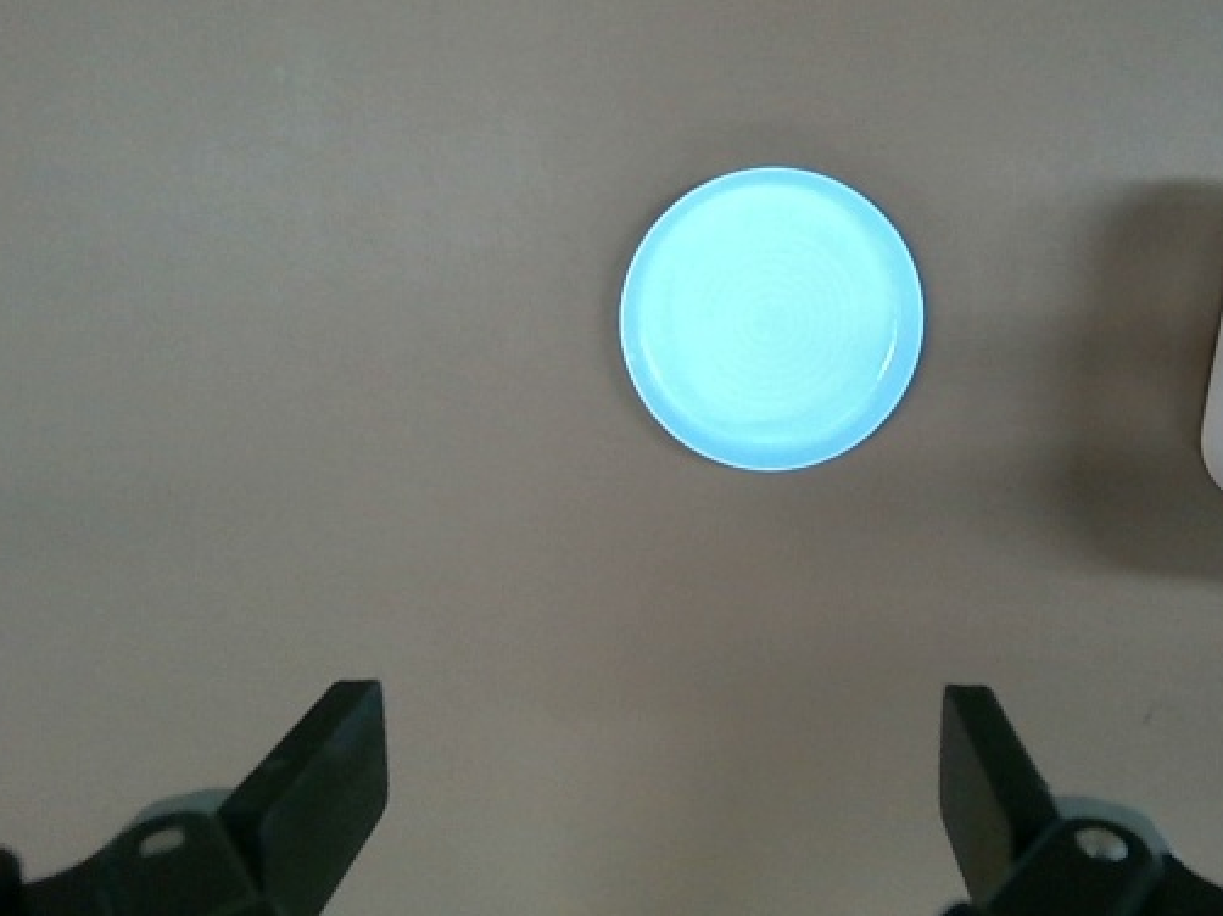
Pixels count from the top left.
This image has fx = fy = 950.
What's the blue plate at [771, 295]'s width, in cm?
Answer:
The physical width of the blue plate at [771, 295] comes out to 18.5 centimetres.
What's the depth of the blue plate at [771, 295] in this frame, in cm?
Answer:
The z-distance from the camera to the blue plate at [771, 295] is 59.1 centimetres.
